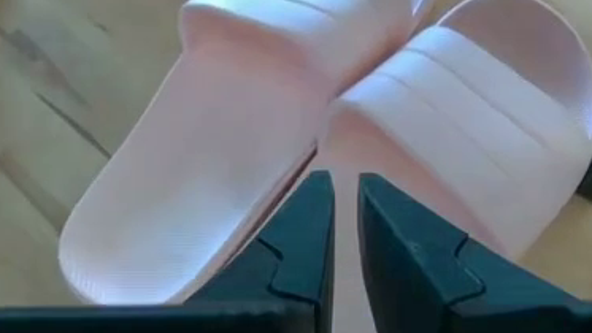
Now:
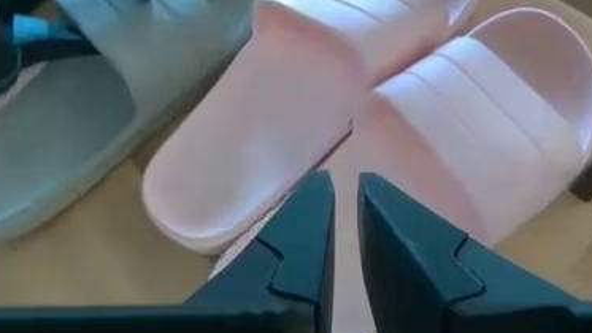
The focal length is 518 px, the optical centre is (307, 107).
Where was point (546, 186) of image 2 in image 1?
[556, 189]
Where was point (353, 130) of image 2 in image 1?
[318, 150]
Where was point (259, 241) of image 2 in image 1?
on the gripper
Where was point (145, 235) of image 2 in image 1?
hidden
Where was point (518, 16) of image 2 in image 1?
out of view
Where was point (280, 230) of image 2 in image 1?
on the gripper
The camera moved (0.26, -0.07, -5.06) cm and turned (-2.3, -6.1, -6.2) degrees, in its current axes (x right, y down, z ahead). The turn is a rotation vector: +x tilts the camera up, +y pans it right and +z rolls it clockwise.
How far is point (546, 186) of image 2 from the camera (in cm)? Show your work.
Match in image 1: (556, 189)
Lens distortion: small
With the camera's turn undone = (556, 189) rotated by (2.3, 6.1, 6.2) degrees = (616, 203)
Shift in x = 616 - 546 = 70 px
Pixels from centre = 616 - 307 = 309 px
Depth = (focal length · move right - pixels from centre · move ahead) / shift = (518 · 0.26 - 309 · (-5.06)) / 70 = (134.68 - (-1563.54)) / 70 = 1698.22 / 70 = 24.3 cm
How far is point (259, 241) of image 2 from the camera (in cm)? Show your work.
Match in image 1: it moves with the camera, so can't triangulate
Depth ≈ 7.4 cm
